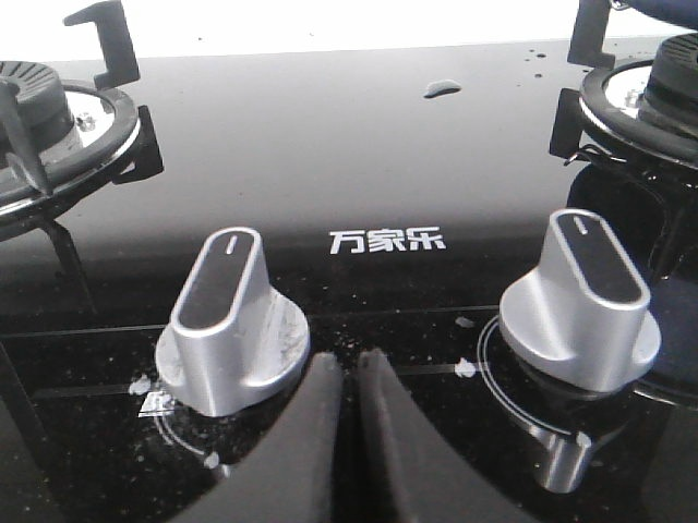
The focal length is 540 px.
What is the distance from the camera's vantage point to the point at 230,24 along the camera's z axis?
512 mm

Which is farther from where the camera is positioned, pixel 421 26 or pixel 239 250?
pixel 421 26

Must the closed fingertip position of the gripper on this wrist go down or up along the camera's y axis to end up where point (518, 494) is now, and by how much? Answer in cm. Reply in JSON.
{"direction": "down", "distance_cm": 2.9}

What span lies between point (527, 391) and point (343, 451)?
6.9cm

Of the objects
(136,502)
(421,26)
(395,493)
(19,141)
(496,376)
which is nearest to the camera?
(395,493)

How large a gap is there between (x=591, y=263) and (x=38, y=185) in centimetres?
22.7

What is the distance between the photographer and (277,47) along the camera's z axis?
504 mm

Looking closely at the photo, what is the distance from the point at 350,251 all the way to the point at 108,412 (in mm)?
103

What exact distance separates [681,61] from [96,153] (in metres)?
0.30

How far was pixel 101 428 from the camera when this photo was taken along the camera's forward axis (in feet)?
0.50

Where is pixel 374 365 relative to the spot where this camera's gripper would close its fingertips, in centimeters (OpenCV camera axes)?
(0.5, -0.9, -1.2)

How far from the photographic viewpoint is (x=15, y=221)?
0.24 m

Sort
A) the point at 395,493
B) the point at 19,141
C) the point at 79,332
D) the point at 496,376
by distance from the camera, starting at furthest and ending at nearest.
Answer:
1. the point at 19,141
2. the point at 79,332
3. the point at 496,376
4. the point at 395,493

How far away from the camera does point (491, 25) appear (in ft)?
1.70

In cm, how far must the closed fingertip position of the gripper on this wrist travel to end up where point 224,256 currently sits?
5.5

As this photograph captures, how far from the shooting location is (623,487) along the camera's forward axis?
0.436 feet

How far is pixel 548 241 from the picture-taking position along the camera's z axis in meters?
0.15

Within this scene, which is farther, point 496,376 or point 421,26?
point 421,26

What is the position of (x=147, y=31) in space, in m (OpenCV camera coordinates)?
(-0.189, -0.195, 0.507)

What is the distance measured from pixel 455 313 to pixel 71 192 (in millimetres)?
196

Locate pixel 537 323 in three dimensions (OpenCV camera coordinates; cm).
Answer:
(5.2, 2.3, 14.9)

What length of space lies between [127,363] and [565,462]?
13.2 cm

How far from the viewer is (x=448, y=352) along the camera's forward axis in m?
0.17

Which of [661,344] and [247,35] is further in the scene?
[247,35]

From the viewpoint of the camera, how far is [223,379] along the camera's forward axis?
0.13 meters

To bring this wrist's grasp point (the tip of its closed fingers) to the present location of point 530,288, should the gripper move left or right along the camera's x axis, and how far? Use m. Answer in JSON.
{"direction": "right", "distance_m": 0.054}

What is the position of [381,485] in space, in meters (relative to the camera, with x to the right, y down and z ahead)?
(0.004, 0.033, 0.072)
